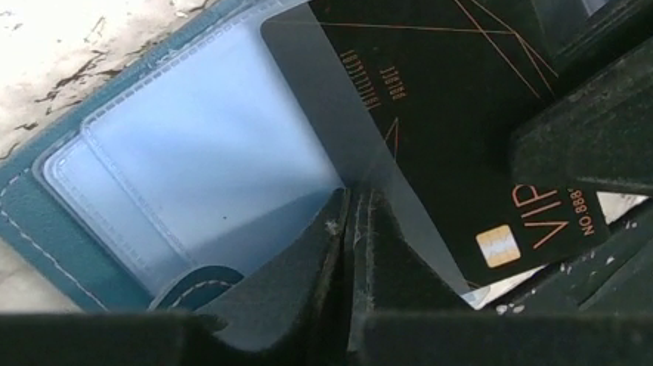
The black VIP card at (x=427, y=25), relative to the gripper: left side or right side?
Right, that's it.
How far ahead, along the approach direction, is the black VIP card at (x=427, y=25) from the gripper fingers? [centimeters]
I'd say 2.0 cm.
